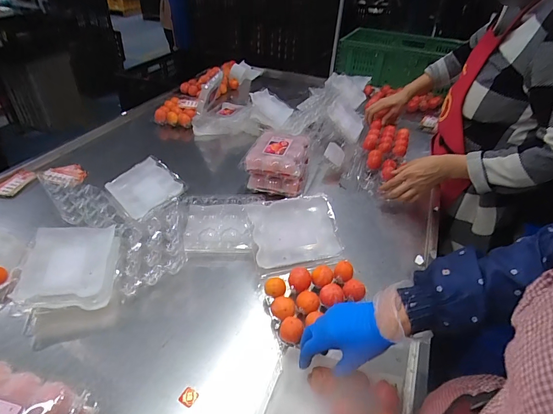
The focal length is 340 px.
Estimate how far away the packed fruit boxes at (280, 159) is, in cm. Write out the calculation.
Endpoints: (273, 131), (273, 194)
Actual span ≈ 17.5 cm
Apparent span = 194 - 131 = 63 px
Depth = focal length × actual span / apparent span = 340 × 17.5 / 63 = 94.4 cm
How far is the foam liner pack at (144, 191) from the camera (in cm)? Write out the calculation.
Endpoints: (121, 206), (174, 172)
Actual span ≈ 16.0 cm
Apparent span = √((174 - 121)² + (206 - 172)²) = 63 px
Depth = focal length × actual span / apparent span = 340 × 16.0 / 63 = 86.3 cm
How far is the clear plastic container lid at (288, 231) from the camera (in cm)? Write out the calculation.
Endpoints: (252, 238), (335, 223)
Actual span ≈ 18.4 cm
Apparent span = √((335 - 252)² + (238 - 223)²) = 84 px
Depth = focal length × actual span / apparent span = 340 × 18.4 / 84 = 74.5 cm
